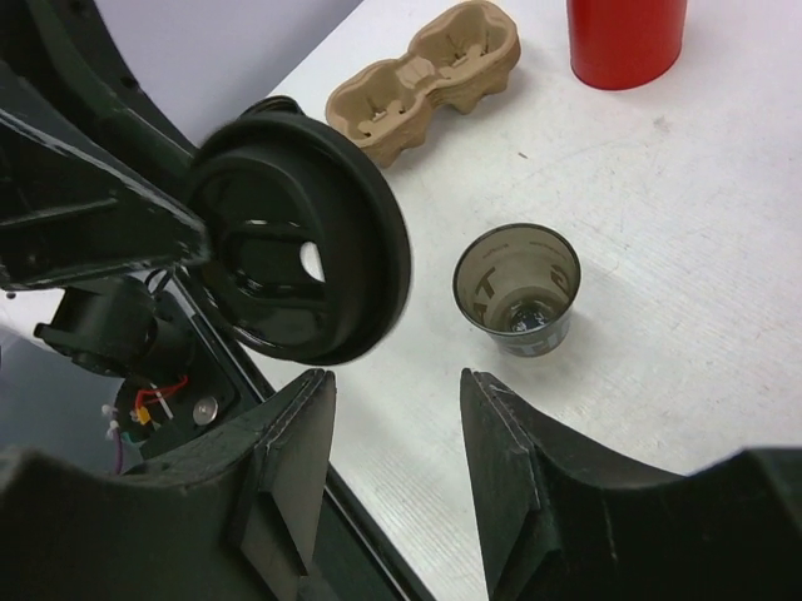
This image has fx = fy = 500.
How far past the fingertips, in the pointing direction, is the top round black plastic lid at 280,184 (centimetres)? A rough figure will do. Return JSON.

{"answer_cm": 3}

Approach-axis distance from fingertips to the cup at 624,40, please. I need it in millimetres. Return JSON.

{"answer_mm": 384}

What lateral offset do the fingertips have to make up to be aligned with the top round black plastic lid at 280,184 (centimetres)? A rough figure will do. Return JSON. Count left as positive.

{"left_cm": 3}

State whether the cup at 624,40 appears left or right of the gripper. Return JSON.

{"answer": "right"}

